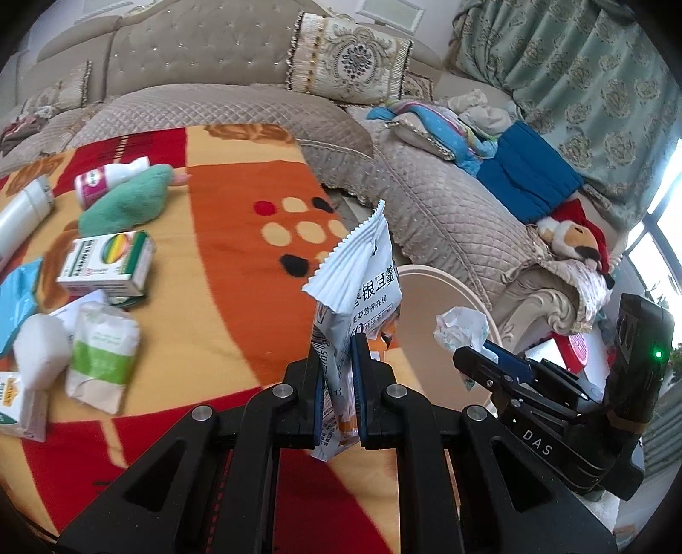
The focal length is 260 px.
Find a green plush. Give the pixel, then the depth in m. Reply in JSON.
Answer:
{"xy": [123, 204], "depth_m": 0.203}

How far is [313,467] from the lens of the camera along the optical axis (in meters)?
0.151

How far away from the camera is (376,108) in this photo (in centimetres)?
120.1

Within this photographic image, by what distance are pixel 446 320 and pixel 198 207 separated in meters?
0.288

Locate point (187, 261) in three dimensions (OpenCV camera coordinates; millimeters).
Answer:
(-146, -17, 227)

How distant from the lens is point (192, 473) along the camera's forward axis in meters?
0.042

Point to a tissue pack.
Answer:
(102, 354)

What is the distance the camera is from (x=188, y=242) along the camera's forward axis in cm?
24.0

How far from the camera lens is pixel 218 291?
0.219 m

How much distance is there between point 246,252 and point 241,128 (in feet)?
1.138

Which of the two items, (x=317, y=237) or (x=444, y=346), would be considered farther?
(x=317, y=237)

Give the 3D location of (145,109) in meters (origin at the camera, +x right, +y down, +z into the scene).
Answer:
(-0.764, -0.673, 0.663)

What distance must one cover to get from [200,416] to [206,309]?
0.160 m

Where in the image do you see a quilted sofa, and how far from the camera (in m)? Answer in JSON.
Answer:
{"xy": [448, 204], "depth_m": 0.800}

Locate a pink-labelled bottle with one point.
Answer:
(107, 179)

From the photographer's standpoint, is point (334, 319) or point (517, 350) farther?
point (517, 350)

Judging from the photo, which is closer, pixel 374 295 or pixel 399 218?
pixel 374 295

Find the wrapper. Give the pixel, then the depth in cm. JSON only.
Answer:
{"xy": [460, 328], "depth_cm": 17.8}

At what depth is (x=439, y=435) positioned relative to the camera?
0.190ft

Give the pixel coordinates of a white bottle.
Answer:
(21, 213)

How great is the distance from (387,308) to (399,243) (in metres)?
0.916

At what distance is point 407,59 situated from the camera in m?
1.136

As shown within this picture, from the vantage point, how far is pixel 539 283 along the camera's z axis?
1.798 ft
